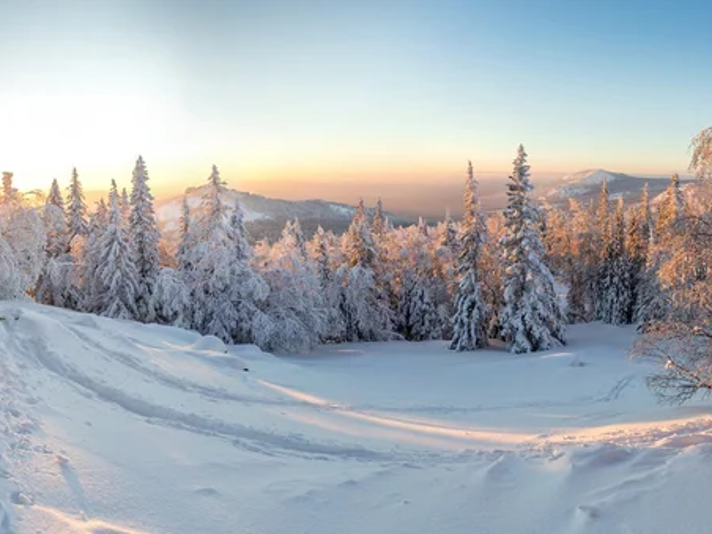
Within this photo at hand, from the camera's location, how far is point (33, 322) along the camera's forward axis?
39.0 ft

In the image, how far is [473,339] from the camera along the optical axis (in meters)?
30.9

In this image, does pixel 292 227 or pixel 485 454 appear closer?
pixel 485 454

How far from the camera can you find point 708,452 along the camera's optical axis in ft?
19.5

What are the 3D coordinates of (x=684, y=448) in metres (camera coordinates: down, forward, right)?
(2.31, 6.32, 4.18)

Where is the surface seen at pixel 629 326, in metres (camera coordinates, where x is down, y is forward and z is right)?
(4.89, 40.55, 22.33)

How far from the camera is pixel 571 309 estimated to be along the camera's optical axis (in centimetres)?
5021

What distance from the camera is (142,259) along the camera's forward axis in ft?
99.9

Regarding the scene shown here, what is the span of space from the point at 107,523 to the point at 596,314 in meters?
52.3

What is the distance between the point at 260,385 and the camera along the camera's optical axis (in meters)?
14.0

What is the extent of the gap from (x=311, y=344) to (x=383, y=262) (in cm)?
1192

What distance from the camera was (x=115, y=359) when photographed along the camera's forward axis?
12.0 metres

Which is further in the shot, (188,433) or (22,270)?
(22,270)

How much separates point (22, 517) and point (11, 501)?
0.35 metres

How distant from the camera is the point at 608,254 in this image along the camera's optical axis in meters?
45.8

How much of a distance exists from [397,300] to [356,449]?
31275 millimetres

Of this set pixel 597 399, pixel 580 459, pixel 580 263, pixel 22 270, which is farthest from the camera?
pixel 580 263

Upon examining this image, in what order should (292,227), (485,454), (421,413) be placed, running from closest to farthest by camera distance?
1. (485,454)
2. (421,413)
3. (292,227)

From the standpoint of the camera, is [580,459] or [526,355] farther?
[526,355]

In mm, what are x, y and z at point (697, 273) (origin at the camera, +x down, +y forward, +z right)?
(135, 10715, 7359)

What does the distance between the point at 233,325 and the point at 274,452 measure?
20.3 metres

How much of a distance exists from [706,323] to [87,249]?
107ft

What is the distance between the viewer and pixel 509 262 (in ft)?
96.7
